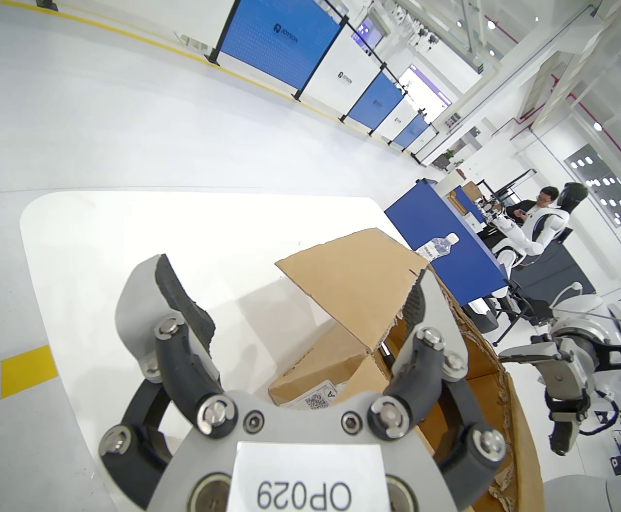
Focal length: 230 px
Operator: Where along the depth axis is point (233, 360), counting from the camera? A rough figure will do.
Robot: 28 cm
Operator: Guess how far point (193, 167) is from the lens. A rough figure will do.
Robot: 135 cm
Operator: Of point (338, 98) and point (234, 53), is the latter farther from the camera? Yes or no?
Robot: no
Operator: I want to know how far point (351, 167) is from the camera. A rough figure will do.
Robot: 315 cm
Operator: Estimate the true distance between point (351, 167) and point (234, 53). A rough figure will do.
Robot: 186 cm
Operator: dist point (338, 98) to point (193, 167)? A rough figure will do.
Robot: 343 cm
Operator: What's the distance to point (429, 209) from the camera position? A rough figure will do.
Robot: 112 cm
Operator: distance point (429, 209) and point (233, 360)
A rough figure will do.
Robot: 116 cm
